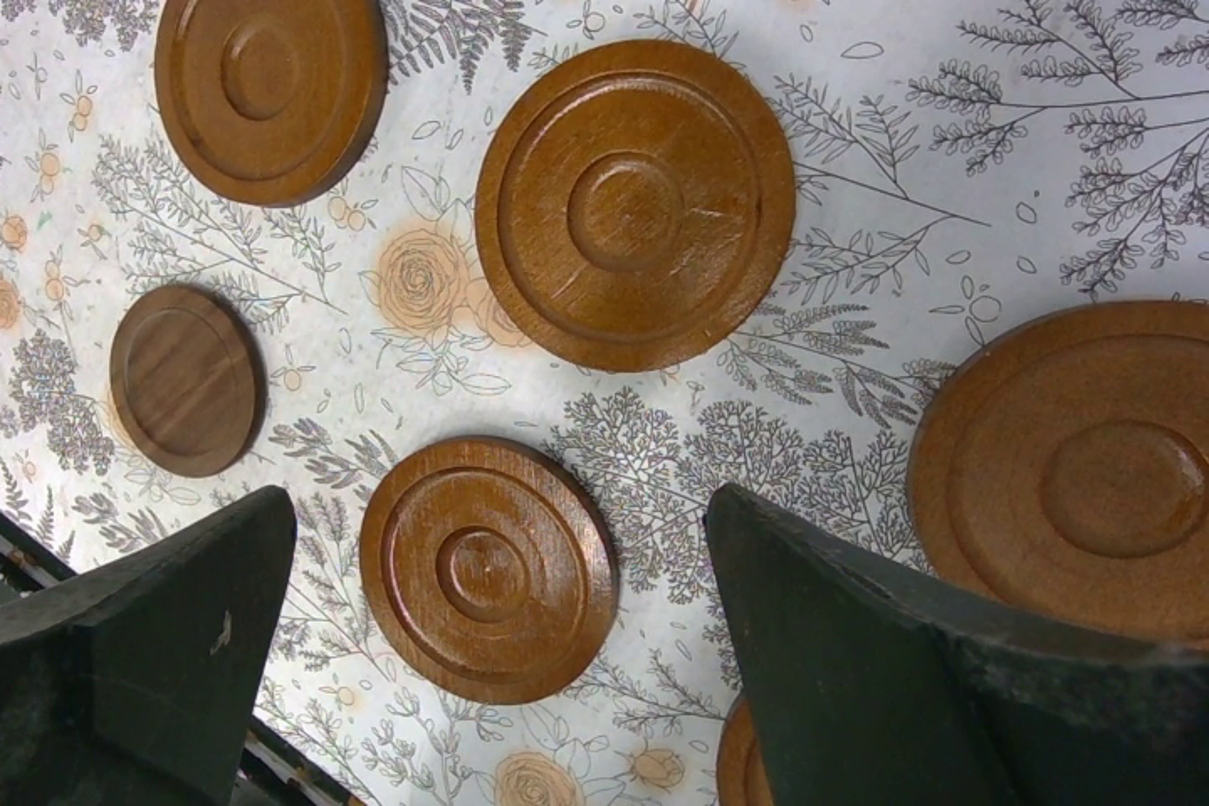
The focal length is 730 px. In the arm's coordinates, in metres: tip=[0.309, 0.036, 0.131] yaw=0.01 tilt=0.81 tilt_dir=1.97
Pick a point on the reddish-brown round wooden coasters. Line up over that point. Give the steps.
Reddish-brown round wooden coasters: at (633, 202)
Where the gripper would land: (633, 415)
Error right in the image ≈ 0.001 m
Error up in the image ≈ 0.075 m
Image right, in the arm's axes = (cos(yaw), sin(yaw)) = (cos(0.01), sin(0.01)) = (1.000, 0.010)
Image up, in the arm's axes = (-sin(yaw), cos(yaw)) = (-0.010, 1.000)
Move = error right · image right + error up · image up = 0.001 · (1.000, 0.010) + 0.075 · (-0.010, 1.000) = (0.000, 0.075) m
Goal = tip + move = (0.309, 0.036) + (0.000, 0.075) = (0.309, 0.111) m
Distance to move = √(0.000² + 0.075²) = 0.075 m
Lined up before the move (within 0.02 m)? 0.075 ≥ 0.02, so no
